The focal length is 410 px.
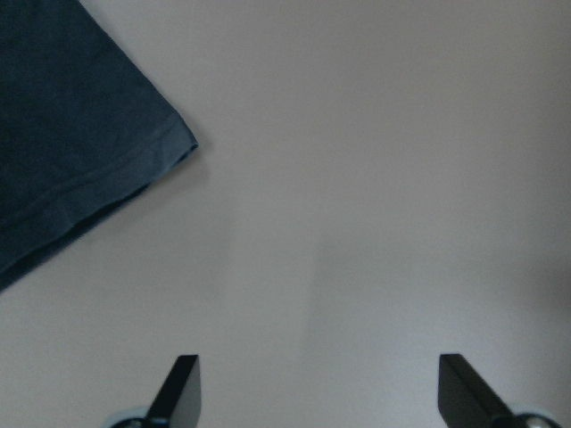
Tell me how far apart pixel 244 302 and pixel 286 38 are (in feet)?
0.583

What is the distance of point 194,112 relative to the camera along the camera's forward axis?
25.9 centimetres

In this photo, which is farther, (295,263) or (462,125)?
(462,125)

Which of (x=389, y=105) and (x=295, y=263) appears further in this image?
(x=389, y=105)

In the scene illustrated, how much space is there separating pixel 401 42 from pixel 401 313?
188 mm

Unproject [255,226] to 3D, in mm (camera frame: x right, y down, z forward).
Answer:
(-18, 8, 246)

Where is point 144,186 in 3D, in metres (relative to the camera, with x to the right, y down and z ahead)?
(-0.081, -0.015, 0.235)

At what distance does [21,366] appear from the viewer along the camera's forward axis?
208mm

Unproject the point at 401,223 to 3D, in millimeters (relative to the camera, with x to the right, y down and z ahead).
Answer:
(73, 7, 262)

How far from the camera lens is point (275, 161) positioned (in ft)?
0.848

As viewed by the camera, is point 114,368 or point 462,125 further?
point 462,125

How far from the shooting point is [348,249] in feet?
0.828

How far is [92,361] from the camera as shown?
0.700ft

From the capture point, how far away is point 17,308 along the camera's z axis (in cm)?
21.4

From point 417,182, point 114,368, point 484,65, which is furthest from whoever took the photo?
point 484,65

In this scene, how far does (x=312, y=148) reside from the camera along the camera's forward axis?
265 mm

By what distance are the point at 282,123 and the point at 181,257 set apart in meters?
0.105

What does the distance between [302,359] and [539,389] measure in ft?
0.489

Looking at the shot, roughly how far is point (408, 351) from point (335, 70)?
0.186 meters

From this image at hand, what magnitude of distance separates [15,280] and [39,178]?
0.056 metres

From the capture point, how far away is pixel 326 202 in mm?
257

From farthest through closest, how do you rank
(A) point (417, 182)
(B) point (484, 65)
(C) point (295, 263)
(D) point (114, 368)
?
1. (B) point (484, 65)
2. (A) point (417, 182)
3. (C) point (295, 263)
4. (D) point (114, 368)

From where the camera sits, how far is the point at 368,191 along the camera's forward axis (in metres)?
0.264
